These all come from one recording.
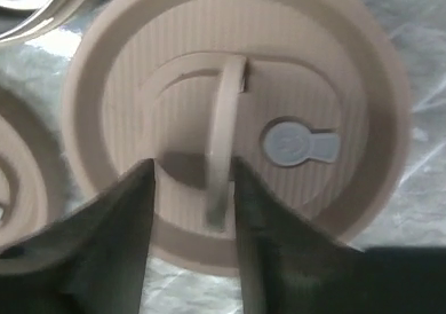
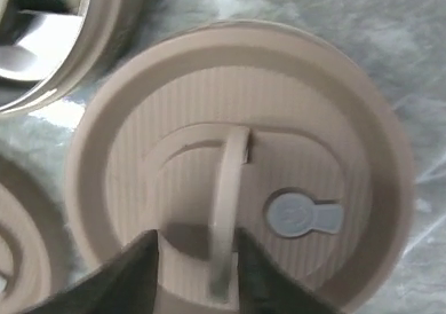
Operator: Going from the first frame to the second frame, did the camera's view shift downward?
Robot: No
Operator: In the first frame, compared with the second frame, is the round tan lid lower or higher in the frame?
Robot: Higher
